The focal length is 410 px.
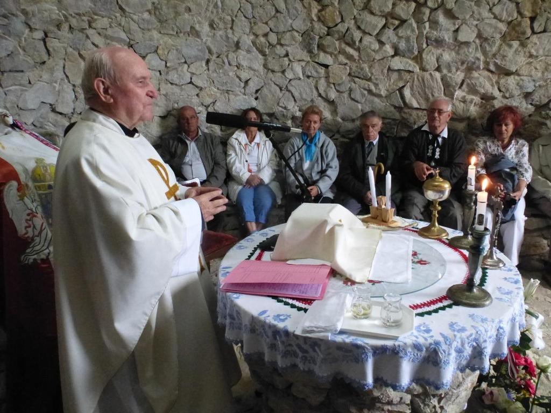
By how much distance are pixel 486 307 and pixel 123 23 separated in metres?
3.63

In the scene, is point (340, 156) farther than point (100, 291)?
Yes

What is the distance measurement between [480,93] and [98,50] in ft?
11.4

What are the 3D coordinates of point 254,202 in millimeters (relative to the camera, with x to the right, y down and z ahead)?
(-190, -36, 3660)

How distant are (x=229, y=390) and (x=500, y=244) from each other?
8.57ft

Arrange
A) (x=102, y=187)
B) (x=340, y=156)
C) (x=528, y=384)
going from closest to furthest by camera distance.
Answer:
(x=102, y=187), (x=528, y=384), (x=340, y=156)

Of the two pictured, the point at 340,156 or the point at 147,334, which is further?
the point at 340,156

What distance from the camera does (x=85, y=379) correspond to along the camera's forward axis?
4.47 ft

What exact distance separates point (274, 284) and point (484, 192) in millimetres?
755

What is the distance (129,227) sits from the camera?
1.25 meters

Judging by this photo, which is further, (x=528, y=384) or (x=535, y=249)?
(x=535, y=249)

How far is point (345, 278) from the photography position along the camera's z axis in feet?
4.44

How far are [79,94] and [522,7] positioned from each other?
389 cm

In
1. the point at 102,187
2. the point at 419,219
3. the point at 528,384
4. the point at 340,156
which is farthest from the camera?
the point at 340,156

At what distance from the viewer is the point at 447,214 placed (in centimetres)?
318

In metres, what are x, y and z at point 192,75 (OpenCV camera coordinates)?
(-0.79, -1.25, 3.89)

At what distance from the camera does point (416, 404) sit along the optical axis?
51.9 inches

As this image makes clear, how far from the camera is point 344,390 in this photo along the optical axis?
1.29 metres

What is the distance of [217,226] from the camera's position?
3.76 meters

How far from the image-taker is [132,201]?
4.27 ft

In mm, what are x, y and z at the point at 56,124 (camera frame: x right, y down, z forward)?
(-1891, -708, 3527)

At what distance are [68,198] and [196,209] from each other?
41 centimetres

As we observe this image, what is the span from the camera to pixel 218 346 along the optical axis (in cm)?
158
